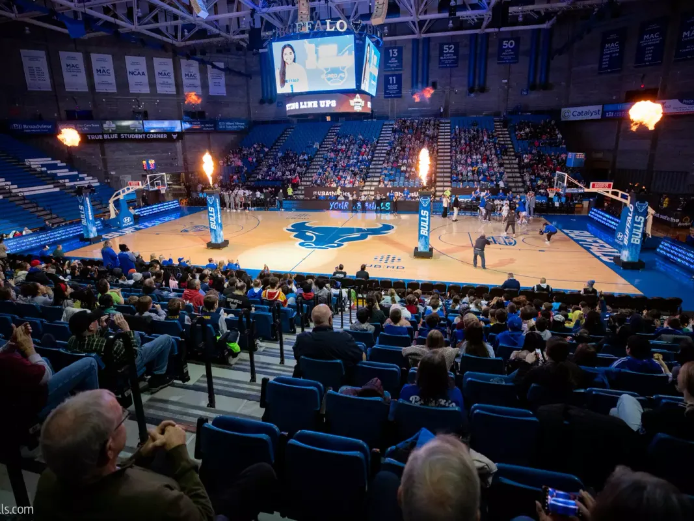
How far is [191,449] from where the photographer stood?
374 cm

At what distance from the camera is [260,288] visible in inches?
360

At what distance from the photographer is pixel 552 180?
27.1m

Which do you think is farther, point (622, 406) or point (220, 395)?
point (220, 395)

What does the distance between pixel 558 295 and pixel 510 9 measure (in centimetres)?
2328

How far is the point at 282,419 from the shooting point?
3756mm

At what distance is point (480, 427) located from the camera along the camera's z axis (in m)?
3.30

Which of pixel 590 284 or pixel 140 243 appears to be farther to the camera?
pixel 140 243

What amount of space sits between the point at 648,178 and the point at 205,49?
34.8 metres

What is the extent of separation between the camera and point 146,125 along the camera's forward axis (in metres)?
30.2

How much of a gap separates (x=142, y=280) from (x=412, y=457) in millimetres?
9370

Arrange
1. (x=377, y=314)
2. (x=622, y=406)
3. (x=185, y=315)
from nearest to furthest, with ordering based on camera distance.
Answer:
1. (x=622, y=406)
2. (x=185, y=315)
3. (x=377, y=314)

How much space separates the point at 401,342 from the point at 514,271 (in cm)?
994

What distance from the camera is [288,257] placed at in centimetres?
1653

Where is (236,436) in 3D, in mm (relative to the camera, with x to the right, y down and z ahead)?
(-747, 1188, 2743)

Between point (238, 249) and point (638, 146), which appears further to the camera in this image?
point (638, 146)

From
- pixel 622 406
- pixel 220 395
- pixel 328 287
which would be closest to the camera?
pixel 622 406

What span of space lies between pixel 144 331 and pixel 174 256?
1237cm

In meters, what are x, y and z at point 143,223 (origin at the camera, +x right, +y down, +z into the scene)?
(-12.38, -2.27, 24.74)

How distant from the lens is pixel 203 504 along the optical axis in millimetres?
1952

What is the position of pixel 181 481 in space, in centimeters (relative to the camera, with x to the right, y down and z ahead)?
(-81, 108, 198)

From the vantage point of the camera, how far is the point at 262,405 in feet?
12.9

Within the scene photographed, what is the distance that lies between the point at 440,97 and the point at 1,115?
31.3 meters
